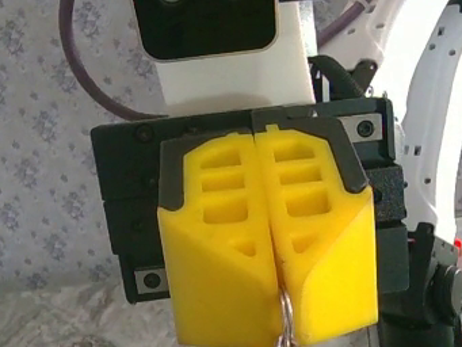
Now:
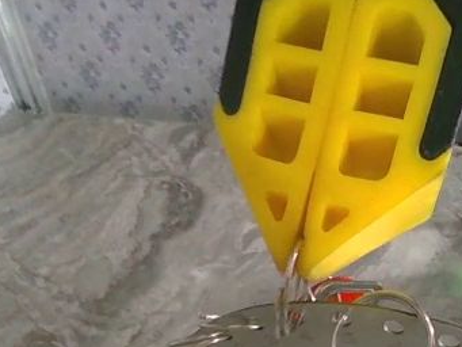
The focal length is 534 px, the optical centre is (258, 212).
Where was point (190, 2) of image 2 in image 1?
[80, 173]
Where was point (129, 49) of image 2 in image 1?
[29, 225]
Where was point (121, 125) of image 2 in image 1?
[28, 298]
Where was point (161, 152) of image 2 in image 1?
[70, 315]
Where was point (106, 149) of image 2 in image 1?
[14, 324]
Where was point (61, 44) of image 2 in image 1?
out of view
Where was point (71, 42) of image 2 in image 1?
out of view
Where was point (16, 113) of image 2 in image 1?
out of view
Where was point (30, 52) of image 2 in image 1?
out of view
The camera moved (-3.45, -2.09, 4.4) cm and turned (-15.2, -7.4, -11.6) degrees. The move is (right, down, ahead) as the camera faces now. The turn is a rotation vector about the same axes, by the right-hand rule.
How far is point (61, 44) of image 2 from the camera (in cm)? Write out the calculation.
Match in image 1: out of view, so can't triangulate
Depth by eye: about 85.7 cm
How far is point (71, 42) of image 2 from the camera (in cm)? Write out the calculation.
Match in image 1: out of view, so can't triangulate
Depth by eye: about 84.9 cm
